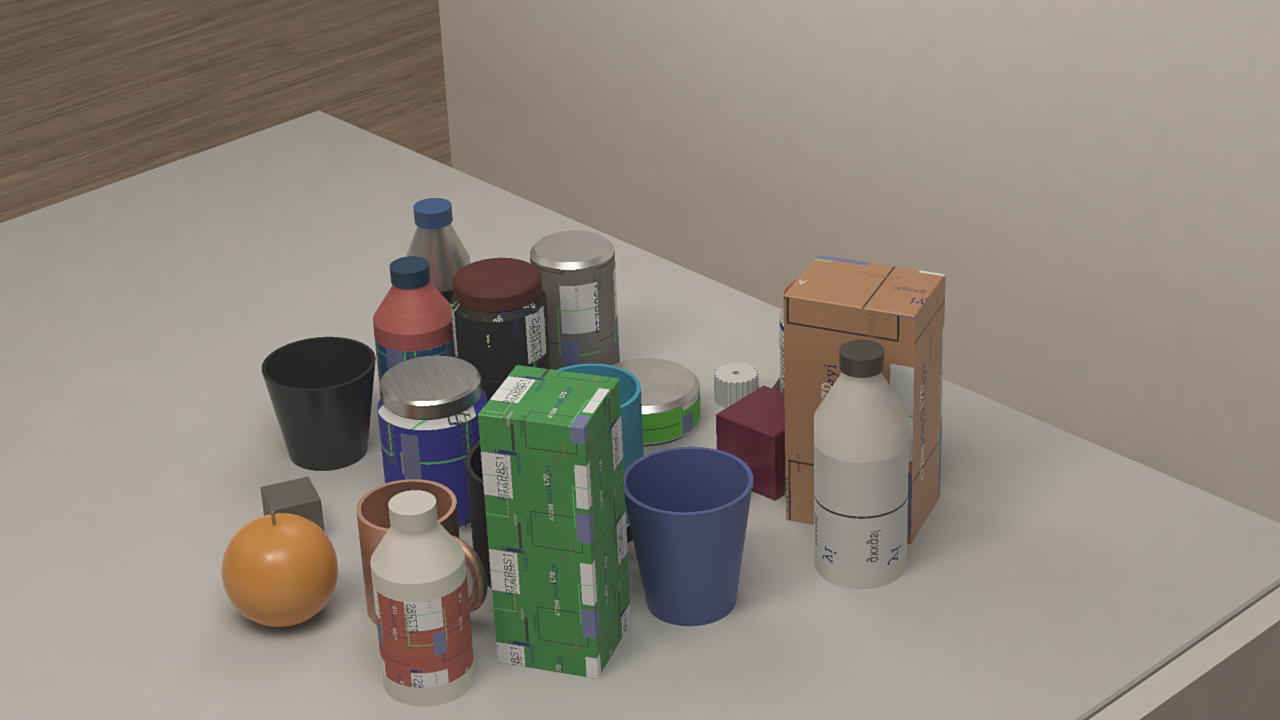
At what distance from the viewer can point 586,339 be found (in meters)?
1.895

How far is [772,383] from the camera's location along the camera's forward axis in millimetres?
1938

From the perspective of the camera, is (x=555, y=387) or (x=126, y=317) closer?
(x=555, y=387)

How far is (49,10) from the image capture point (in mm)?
5017

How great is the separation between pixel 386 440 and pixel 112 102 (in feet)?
9.772

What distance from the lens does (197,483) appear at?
1.835 metres

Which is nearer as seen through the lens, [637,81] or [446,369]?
[446,369]

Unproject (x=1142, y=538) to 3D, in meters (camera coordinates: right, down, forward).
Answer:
(0.354, 0.126, 1.718)

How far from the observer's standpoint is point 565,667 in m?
1.597

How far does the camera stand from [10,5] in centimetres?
505.4

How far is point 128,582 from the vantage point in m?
1.718

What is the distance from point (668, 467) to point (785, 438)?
0.105 meters

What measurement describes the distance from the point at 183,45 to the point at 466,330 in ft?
10.398

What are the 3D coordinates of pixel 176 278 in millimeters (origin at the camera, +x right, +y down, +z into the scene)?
(-409, -72, 2148)

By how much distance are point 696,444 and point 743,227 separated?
0.505 m

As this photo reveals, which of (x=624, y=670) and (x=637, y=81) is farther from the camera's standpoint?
(x=637, y=81)

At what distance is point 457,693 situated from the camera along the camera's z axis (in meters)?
1.579
